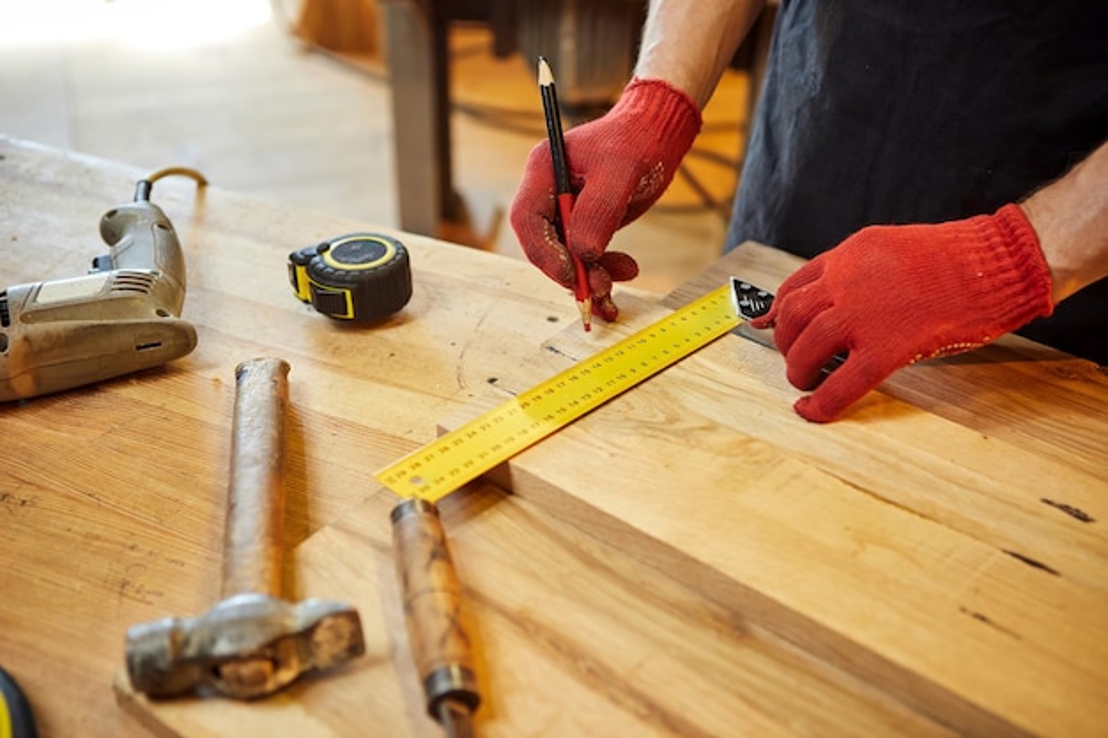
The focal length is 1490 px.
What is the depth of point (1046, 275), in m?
0.884
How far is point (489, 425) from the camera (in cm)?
88.3
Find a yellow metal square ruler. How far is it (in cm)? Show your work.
Location: (561, 397)
Endpoints: (392, 489), (742, 298)
Size in the image = √((742 - 392)² + (489 - 298)²) = 399 px
Physical size ≈ 24.2 cm
Depth = focal length × physical size / size in the image = 1490 × 24.2 / 399 = 90.4 cm
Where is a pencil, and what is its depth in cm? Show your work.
Location: (563, 188)
Endpoints: (538, 57), (588, 330)
Size in the image = √((588 - 538)² + (330 - 57)²) = 278 px
Physical size ≈ 18.2 cm
Depth = focal length × physical size / size in the image = 1490 × 18.2 / 278 = 97.5 cm
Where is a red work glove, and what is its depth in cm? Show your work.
Location: (905, 301)
Endpoints: (781, 351), (1039, 248)
Size in the image = √((1039 - 781)² + (351 - 248)²) = 278 px
Physical size ≈ 16.7 cm
Depth = focal length × physical size / size in the image = 1490 × 16.7 / 278 = 89.5 cm
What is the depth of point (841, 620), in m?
0.760
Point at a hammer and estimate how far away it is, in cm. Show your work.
Location: (250, 579)
Endpoints: (232, 696), (278, 360)
Size in the image = √((278 - 232)² + (696 - 360)²) = 339 px
Physical size ≈ 16.8 cm
Depth = focal length × physical size / size in the image = 1490 × 16.8 / 339 = 73.8 cm
